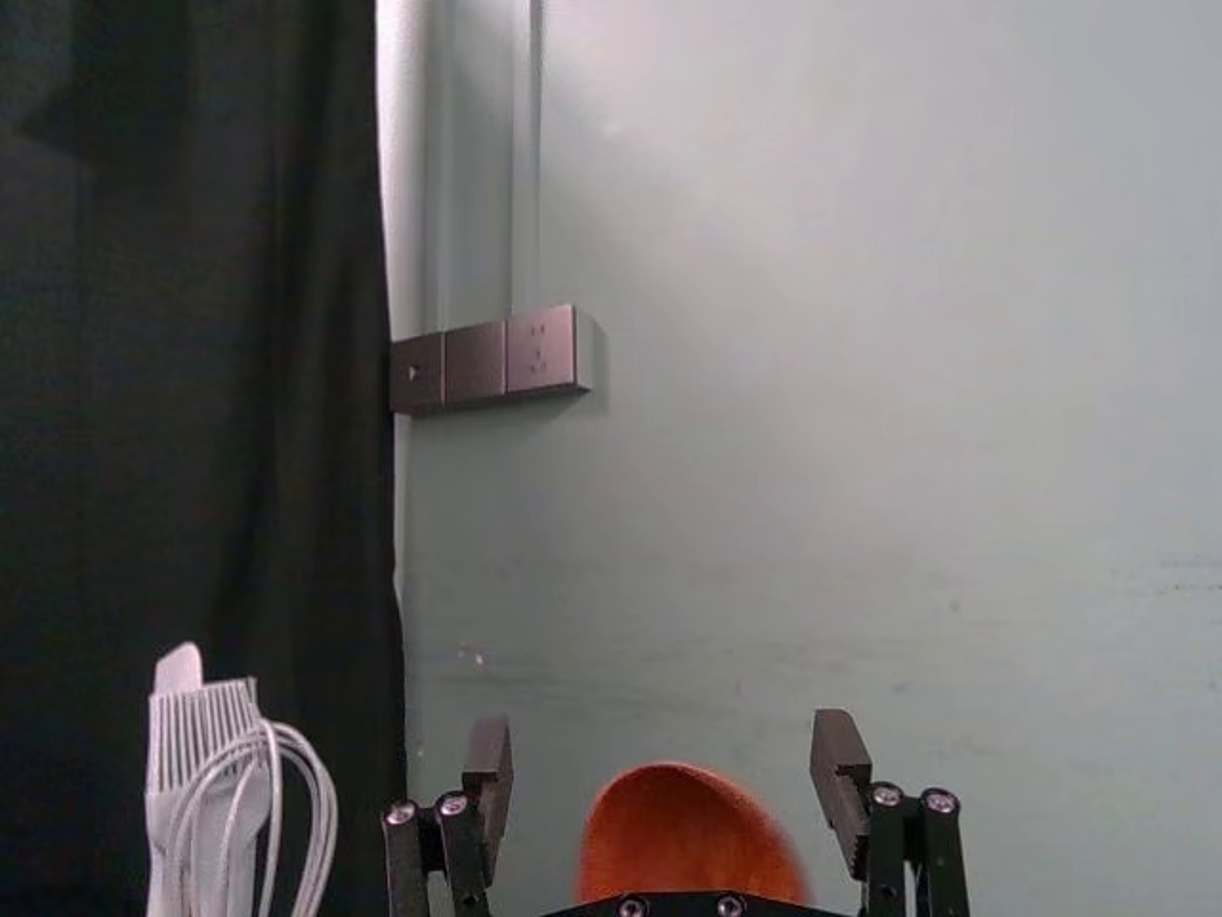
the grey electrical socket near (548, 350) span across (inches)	3.7
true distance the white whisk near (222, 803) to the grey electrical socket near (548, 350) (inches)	23.5
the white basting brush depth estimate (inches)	9.7
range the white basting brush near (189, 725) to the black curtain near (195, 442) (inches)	24.1
